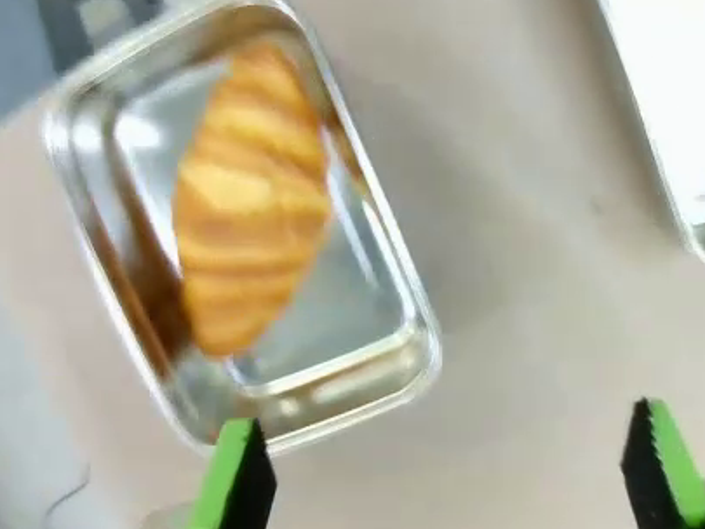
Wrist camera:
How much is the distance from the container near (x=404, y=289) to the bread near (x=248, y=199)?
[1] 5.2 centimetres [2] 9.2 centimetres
[2] 9.2 centimetres
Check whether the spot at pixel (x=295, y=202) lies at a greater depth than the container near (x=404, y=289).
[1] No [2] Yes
[1] No
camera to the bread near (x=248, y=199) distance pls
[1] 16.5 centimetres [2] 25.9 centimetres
[2] 25.9 centimetres
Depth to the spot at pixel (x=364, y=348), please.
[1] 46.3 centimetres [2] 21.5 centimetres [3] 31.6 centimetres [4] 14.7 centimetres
[3] 31.6 centimetres
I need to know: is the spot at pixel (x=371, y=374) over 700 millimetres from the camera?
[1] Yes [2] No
[2] No
